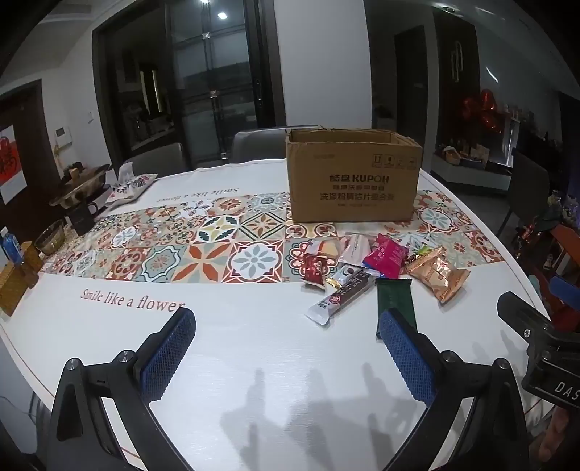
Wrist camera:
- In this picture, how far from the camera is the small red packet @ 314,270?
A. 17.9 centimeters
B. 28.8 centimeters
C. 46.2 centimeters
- B
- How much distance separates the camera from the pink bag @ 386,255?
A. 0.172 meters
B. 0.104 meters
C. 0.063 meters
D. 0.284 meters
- D
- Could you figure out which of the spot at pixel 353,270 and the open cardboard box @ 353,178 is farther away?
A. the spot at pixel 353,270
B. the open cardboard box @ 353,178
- B
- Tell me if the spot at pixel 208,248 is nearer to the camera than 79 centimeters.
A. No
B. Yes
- B
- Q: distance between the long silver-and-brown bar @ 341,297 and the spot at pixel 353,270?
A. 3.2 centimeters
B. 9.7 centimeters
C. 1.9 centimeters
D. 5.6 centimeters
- D
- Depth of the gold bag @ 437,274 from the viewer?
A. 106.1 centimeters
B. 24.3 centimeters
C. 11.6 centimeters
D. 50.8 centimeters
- B
